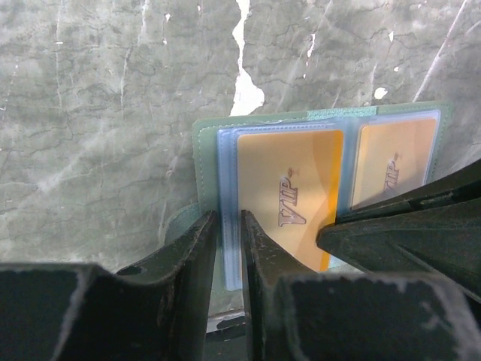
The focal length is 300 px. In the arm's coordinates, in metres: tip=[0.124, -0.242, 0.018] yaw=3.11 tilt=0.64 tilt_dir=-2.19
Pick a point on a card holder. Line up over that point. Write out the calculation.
Card holder: at (228, 173)
Spot straight below the gripper: (237, 214)
Error right in the image ≈ -0.005 m
Error up in the image ≈ 0.023 m
Image right, in the arm's axes = (cos(yaw), sin(yaw)) = (cos(3.11), sin(3.11)) = (-1.000, 0.032)
Image up, in the arm's axes = (-sin(yaw), cos(yaw)) = (-0.032, -1.000)
Move = error right · image right + error up · image up = -0.005 · (-1.000, 0.032) + 0.023 · (-0.032, -1.000) = (0.004, -0.023) m
Goal = tip + move = (0.124, -0.242) + (0.004, -0.023) = (0.128, -0.265) m
Distance to move = √(0.004² + (-0.023)²) = 0.023 m
Lined up already (within 0.02 m)? 0.023 ≥ 0.02, so no
